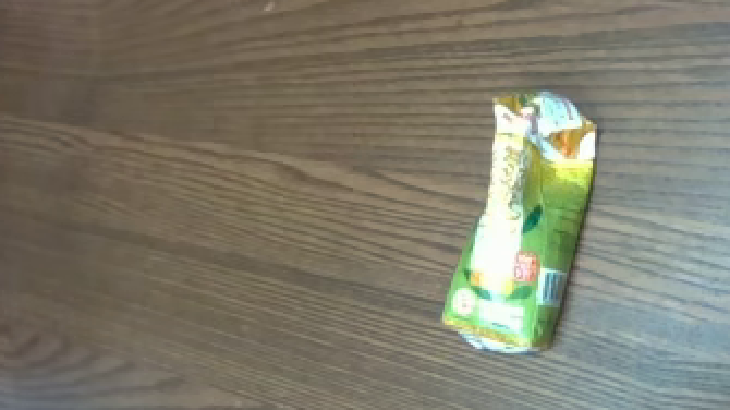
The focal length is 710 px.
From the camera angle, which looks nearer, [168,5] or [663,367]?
[663,367]

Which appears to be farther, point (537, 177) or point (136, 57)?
point (136, 57)

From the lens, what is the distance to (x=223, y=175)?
1.713 ft

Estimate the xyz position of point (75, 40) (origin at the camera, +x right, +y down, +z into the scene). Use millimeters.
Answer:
(-226, -129, 619)

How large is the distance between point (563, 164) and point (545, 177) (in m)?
0.014

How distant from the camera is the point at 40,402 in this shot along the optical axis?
22.38 inches

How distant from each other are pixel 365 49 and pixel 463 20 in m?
0.070

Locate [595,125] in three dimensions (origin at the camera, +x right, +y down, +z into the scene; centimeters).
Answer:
(13.4, -4.6, 39.7)

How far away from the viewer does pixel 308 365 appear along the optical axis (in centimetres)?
46.2

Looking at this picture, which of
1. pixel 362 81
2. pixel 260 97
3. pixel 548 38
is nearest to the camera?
pixel 548 38

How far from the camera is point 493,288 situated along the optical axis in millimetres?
363

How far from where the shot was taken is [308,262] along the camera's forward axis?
47.6cm

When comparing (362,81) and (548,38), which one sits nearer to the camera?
(548,38)

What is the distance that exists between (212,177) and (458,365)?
22.7cm

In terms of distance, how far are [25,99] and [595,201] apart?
47.9cm

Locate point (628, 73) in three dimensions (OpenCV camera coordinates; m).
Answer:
(0.152, -0.077, 0.394)

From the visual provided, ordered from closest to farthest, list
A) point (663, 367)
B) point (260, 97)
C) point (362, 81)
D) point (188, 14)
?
point (663, 367)
point (362, 81)
point (260, 97)
point (188, 14)

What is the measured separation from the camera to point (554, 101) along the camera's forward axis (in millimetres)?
370

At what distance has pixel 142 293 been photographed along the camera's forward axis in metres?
0.539

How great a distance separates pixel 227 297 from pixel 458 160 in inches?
7.39

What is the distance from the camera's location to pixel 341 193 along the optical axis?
0.473 meters

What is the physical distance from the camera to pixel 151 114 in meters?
0.565

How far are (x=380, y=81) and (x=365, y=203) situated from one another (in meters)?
0.081
